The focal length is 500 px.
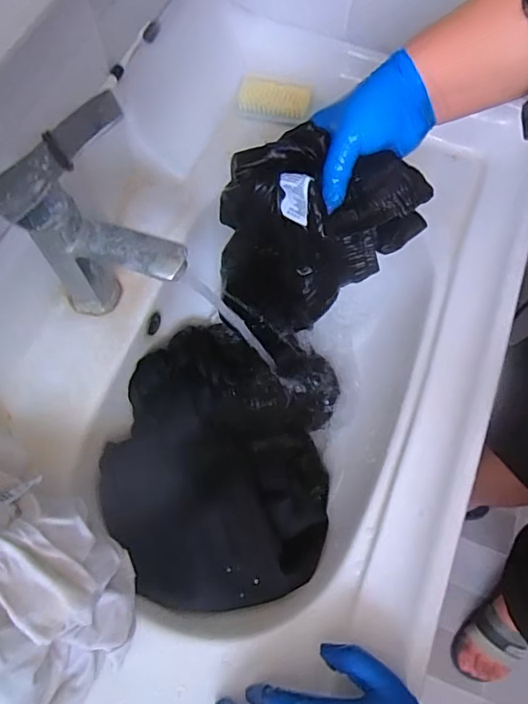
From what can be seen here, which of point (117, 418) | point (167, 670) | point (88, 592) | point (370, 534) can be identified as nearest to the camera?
point (88, 592)

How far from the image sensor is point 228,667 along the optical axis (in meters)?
0.44

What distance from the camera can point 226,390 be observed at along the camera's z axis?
0.60 metres

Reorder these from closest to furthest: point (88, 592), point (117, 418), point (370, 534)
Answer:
point (88, 592) < point (370, 534) < point (117, 418)

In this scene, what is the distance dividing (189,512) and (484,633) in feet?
2.99

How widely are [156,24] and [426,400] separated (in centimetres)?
54.3

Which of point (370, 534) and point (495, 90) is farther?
point (370, 534)

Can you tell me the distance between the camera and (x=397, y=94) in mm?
409

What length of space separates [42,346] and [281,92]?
0.42 metres

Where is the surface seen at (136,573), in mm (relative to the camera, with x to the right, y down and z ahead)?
(-118, 204, 465)

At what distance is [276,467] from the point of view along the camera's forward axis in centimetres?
57.0

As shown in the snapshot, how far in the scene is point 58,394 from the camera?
1.710 ft

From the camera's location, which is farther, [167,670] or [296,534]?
[296,534]

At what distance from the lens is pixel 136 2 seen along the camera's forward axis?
1.877ft

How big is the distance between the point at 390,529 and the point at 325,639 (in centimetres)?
11.3

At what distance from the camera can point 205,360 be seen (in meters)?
0.60

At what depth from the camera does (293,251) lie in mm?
498

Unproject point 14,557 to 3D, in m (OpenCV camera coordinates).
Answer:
(-0.183, 0.151, 0.369)

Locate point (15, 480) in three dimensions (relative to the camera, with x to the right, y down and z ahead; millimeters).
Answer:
(-227, 117, 460)

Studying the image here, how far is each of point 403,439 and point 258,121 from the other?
1.432 feet

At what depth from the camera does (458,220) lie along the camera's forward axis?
61.1cm

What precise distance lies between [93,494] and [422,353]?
0.38 meters
